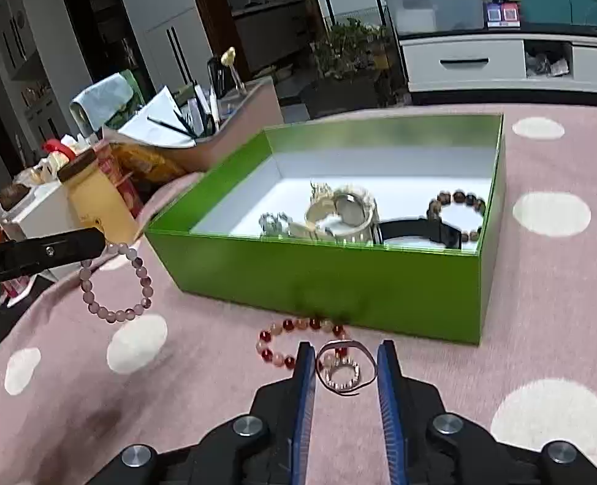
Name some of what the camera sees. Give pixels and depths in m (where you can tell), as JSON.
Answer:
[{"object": "pink bead bracelet", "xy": [116, 282]}, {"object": "green box", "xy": [330, 282], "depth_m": 0.230}, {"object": "thin ring", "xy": [347, 368]}, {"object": "red bead bracelet", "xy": [293, 335]}]

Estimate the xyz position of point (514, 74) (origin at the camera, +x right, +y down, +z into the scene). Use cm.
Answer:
(98.2, -80.9, 143.1)

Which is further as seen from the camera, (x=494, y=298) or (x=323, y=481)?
(x=494, y=298)

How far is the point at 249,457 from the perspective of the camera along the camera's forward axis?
71 mm

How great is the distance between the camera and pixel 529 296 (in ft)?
0.714

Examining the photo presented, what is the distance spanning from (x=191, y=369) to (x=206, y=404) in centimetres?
3.9

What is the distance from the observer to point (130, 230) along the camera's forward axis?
48.6 cm

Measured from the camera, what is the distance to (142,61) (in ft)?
9.280

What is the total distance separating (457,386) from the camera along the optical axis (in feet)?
0.620

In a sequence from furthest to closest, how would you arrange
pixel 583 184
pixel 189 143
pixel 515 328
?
pixel 189 143
pixel 583 184
pixel 515 328

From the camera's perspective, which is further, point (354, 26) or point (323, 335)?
point (354, 26)

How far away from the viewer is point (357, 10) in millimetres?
1849

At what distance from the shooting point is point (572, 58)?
123.0 centimetres

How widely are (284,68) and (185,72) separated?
111.4 cm

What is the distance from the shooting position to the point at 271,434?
77 mm

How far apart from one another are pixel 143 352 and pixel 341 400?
0.610 ft

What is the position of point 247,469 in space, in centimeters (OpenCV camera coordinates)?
(-1.2, 4.6, 6.7)

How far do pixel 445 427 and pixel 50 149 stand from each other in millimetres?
550
